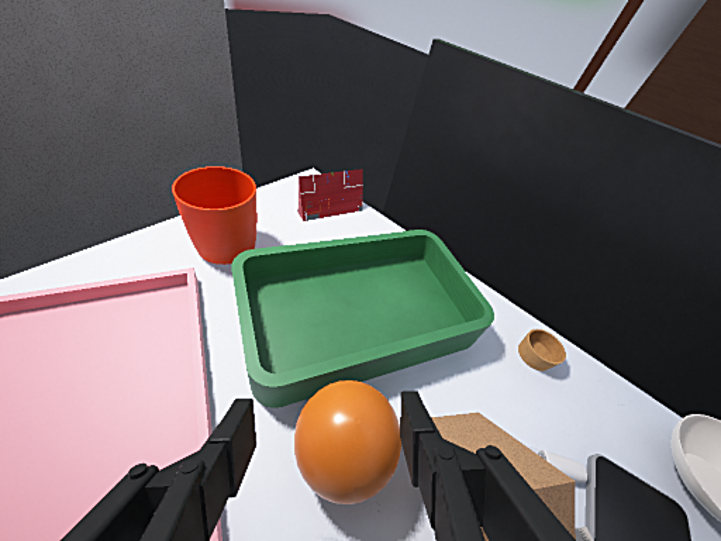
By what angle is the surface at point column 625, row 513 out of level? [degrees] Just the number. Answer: 0
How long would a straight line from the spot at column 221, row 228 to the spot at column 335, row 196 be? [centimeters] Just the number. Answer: 16
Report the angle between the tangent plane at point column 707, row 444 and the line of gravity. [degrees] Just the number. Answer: 49
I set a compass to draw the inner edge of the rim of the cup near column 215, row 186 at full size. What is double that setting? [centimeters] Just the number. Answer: 7
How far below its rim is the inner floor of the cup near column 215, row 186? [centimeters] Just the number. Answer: 7
